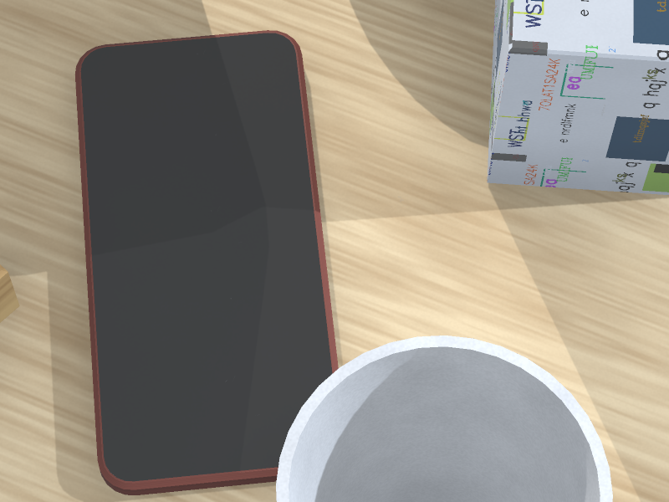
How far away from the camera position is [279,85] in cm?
61.2

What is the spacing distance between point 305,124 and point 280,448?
0.346 ft

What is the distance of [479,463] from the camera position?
1.737ft

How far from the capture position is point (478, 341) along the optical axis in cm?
48.5

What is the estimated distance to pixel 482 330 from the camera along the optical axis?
586mm

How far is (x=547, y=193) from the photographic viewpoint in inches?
23.84

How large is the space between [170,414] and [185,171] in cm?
7.9

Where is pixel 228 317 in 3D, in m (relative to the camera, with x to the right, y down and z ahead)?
(-0.031, 0.019, 0.578)

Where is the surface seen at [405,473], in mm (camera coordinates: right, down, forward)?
(20, 61, 540)

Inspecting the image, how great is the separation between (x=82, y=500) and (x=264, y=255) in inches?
3.54

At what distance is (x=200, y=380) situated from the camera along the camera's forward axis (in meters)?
0.569

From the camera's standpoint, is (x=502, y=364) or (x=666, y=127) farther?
(x=666, y=127)

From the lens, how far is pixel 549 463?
500 millimetres

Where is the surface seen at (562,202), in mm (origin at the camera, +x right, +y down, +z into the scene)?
(70, -15, 604)

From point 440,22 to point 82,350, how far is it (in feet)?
0.516

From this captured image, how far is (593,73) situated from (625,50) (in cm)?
1.2

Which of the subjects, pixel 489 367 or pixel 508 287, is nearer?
pixel 489 367

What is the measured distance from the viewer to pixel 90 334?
0.577 metres

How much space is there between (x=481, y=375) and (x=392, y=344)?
25mm

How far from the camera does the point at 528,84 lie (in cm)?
55.1
